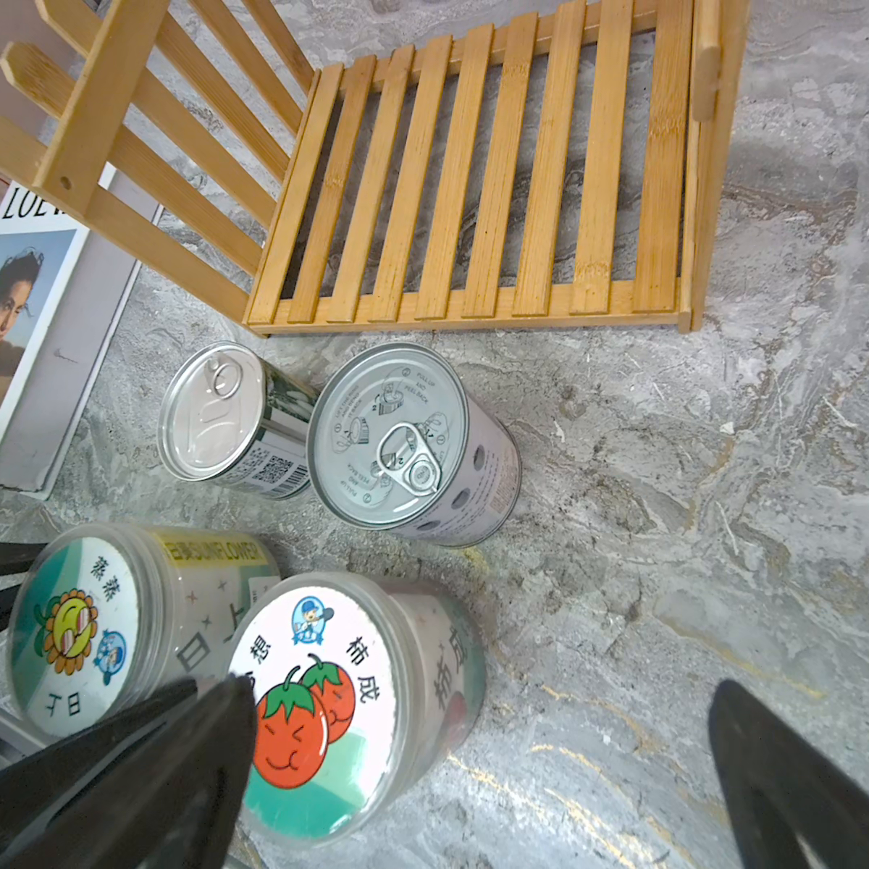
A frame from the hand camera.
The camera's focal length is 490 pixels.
Say whether the tomato jar at x=360, y=656 is less than 5 cm from the pincer tips. Answer yes or no.
No
